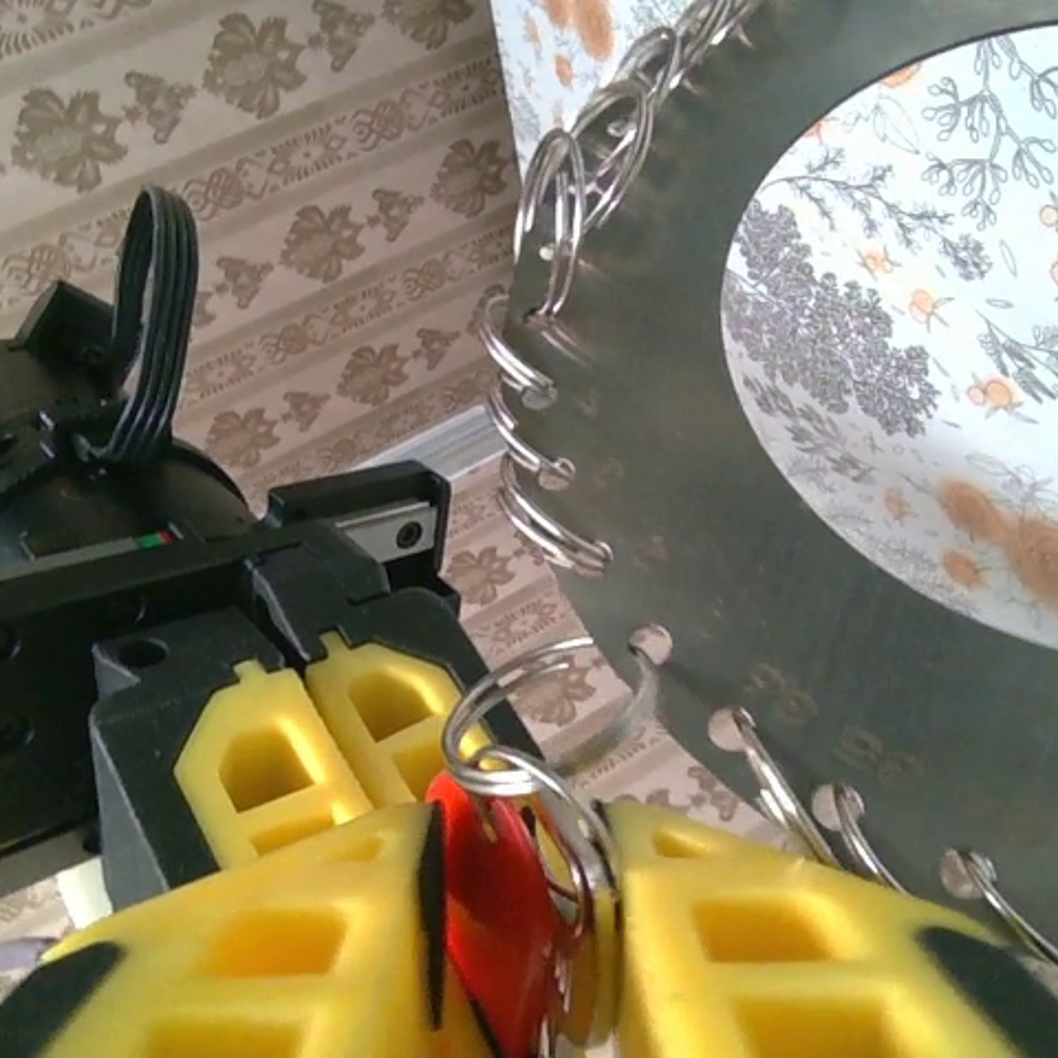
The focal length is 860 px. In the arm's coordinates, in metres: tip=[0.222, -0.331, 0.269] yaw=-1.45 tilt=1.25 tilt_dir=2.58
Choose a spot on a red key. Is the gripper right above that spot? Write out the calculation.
Red key: at (492, 940)
Going straight down, the gripper lands at: (519, 844)
Error right in the picture ≈ 0.007 m, after correcting for the viewing angle (in raw pixels, the point is left of the landing spot)
Error up in the picture ≈ -0.001 m
Picture right, in the arm's axes = (cos(yaw), sin(yaw)) = (cos(-1.45), sin(-1.45)) = (0.121, -0.993)
Picture up, in the arm's axes = (-sin(yaw), cos(yaw)) = (0.993, 0.121)
Move = error right · picture right + error up · picture up = 0.007 · (0.121, -0.993) + (-0.001) · (0.993, 0.121) = (0.000, -0.007) m
New position = tip + move = (0.222, -0.331) + (0.000, -0.007) = (0.222, -0.338) m
Length of the move = √(0.000² + (-0.007)²) = 0.007 m
Lined up (within 0.02 m)? 0.007 < 0.02, so yes
